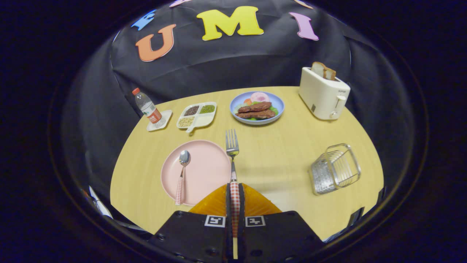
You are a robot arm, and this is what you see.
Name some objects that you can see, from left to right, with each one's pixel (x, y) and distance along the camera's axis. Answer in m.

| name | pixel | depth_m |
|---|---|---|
| plastic bottle | [143, 101] | 0.347 |
| white coaster | [166, 114] | 0.511 |
| spoon with checkered handle | [185, 157] | 0.319 |
| white divided tray | [200, 120] | 0.436 |
| pink plate | [209, 168] | 0.298 |
| grilled meat | [263, 106] | 0.396 |
| grilled meat | [267, 113] | 0.372 |
| blue plate | [277, 102] | 0.444 |
| bread slice | [318, 68] | 0.291 |
| white toaster | [326, 99] | 0.283 |

